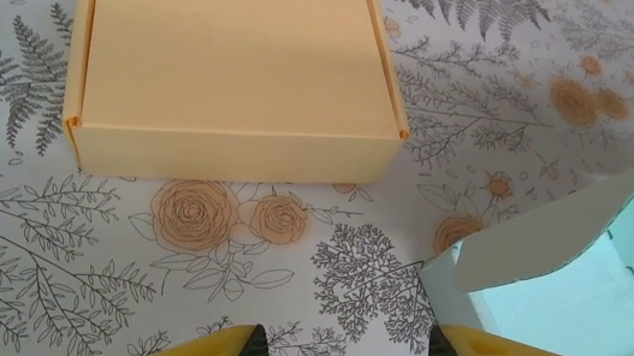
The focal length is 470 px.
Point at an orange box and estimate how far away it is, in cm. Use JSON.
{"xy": [227, 85], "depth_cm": 21.2}
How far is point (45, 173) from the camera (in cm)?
20.9
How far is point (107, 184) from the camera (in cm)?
21.6
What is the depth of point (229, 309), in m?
0.208
